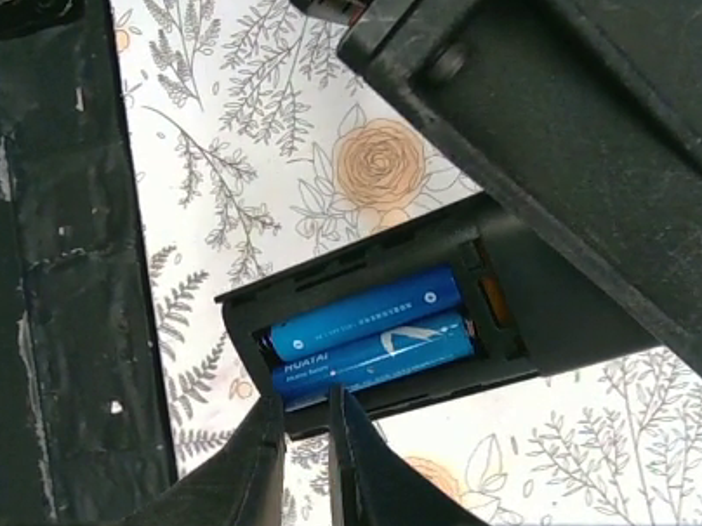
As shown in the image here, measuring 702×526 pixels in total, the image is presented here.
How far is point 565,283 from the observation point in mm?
122

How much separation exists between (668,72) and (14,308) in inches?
12.30

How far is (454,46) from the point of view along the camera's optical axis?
0.10 meters

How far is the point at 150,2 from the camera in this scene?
1.060ft

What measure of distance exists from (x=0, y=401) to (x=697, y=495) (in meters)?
0.32

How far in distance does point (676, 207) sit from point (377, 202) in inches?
7.76

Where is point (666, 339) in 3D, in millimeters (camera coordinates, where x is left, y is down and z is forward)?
(-52, 13, 115)

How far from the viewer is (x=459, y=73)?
3.97 inches

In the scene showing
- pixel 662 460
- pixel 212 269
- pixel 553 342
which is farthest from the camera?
pixel 212 269

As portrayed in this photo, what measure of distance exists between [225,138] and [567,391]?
18.6 centimetres

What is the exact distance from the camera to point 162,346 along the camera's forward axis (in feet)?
1.02

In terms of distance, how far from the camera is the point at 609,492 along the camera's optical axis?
0.910ft

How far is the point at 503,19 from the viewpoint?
100 mm

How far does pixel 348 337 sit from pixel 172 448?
0.678 feet

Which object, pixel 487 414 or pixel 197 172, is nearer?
pixel 487 414

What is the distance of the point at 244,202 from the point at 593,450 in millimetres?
184

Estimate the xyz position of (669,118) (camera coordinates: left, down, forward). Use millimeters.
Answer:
(-45, -20, 101)

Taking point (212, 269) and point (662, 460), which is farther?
point (212, 269)

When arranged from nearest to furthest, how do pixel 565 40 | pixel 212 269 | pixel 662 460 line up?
pixel 565 40 → pixel 662 460 → pixel 212 269

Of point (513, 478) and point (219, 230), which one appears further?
point (219, 230)

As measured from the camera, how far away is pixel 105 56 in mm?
329

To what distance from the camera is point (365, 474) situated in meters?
0.10

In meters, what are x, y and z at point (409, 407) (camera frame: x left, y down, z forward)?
(-0.012, 0.030, 0.139)
